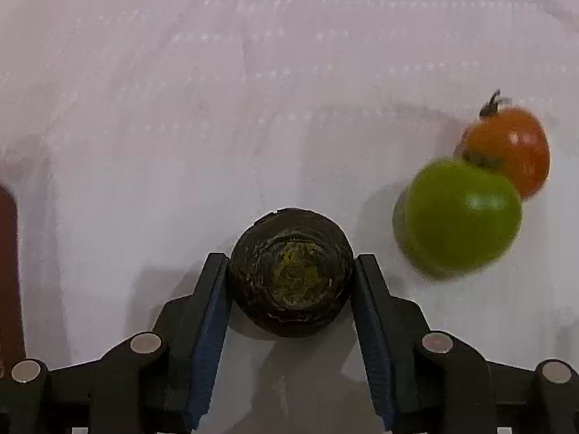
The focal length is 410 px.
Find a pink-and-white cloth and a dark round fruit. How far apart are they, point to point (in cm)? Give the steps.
Pink-and-white cloth: pixel (182, 40), depth ≈ 16.1 cm
Dark round fruit: pixel (293, 262), depth ≈ 10.6 cm
Difference in the image plane ≈ 8.9 cm
Depth difference = 16.1 - 10.6 = 5.5 cm
Distance = √(difference in the image plane² + depth difference²) = √(8.9² + 5.5²) = 10.5 cm
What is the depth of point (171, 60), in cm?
15.6
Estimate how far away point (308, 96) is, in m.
0.15
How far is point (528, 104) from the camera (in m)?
0.15
